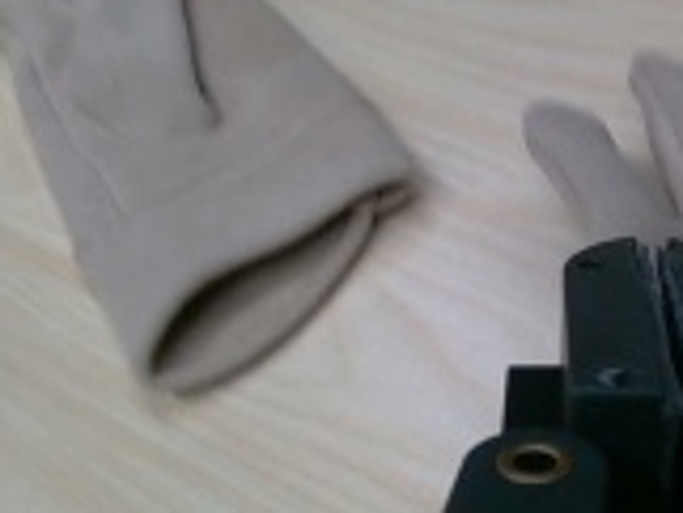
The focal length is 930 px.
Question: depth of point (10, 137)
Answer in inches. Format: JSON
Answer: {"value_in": 13.2}

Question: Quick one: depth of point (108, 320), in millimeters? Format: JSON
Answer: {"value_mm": 257}

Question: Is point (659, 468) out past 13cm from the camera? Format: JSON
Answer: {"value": false}

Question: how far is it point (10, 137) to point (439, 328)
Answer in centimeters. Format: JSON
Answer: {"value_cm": 18.3}

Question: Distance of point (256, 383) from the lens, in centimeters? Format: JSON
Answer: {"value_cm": 22.7}

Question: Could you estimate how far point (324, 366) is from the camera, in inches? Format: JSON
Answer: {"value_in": 8.8}

